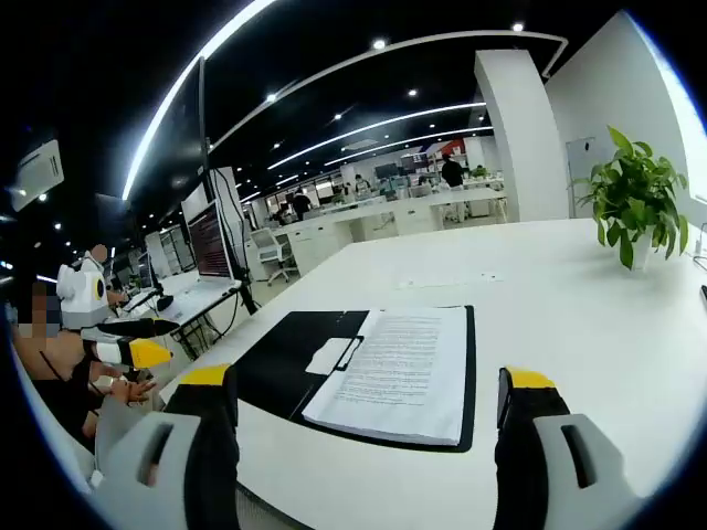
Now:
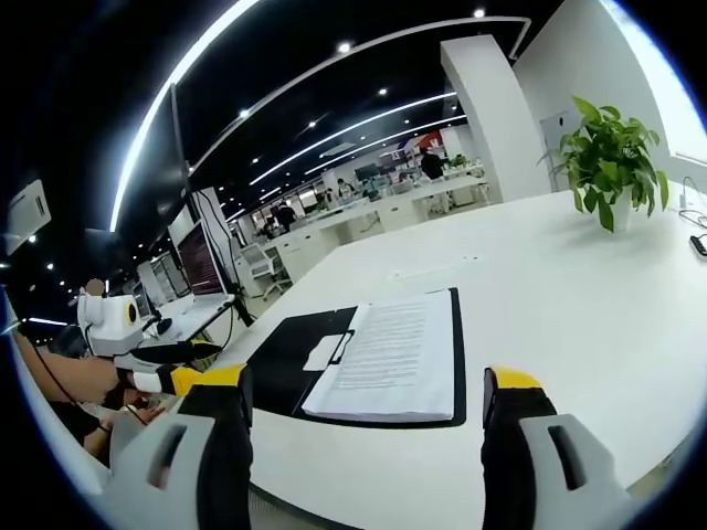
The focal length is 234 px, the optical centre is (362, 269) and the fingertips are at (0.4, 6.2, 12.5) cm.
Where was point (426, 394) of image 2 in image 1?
[434, 417]
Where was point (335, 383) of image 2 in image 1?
[339, 392]
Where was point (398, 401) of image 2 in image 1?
[404, 420]
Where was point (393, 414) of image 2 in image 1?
[399, 433]
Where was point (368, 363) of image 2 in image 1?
[375, 376]
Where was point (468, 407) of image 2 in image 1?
[475, 436]
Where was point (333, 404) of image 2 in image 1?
[335, 414]
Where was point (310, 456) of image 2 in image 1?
[308, 467]
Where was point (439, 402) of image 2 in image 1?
[446, 427]
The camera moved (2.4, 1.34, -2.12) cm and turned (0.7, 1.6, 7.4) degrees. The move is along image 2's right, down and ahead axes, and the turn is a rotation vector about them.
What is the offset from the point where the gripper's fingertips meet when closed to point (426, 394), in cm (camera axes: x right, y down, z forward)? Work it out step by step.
In image 1: (434, 417)
Lens distortion: too large to triangulate
Depth by eye ≈ 25.3 cm
Right of the camera ≈ 7.9 cm
Down from the camera ≈ 15.5 cm
Offset = (right, down, depth) - fingertips = (7.9, 15.5, 25.3) - (0.4, 6.2, 12.5) = (7.5, 9.3, 12.8) cm
Is that point where the fingertips would close? no
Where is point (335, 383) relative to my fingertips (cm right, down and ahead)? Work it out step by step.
In image 1: (339, 392)
Lens distortion: too large to triangulate
Depth by eye ≈ 33.5 cm
Right of the camera ≈ -4.4 cm
Down from the camera ≈ 17.9 cm
Offset = (right, down, depth) - fingertips = (-4.4, 17.9, 33.5) - (0.4, 6.2, 12.5) = (-4.8, 11.7, 21.0) cm
Is that point where the fingertips would close? no
